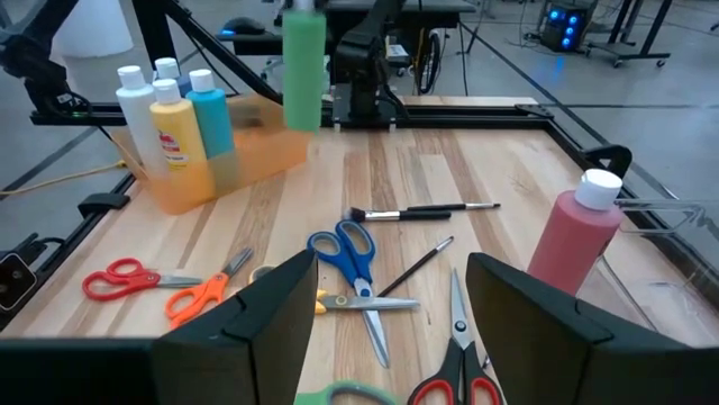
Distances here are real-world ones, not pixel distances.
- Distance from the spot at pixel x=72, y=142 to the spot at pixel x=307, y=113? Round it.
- About 114 inches.
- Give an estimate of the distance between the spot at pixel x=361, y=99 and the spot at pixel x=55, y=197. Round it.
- About 84 inches.
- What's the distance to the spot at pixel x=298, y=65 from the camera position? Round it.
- About 16 inches.
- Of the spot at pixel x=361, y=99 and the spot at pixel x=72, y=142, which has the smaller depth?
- The spot at pixel x=361, y=99.
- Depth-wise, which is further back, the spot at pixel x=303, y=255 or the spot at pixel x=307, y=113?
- The spot at pixel x=307, y=113.
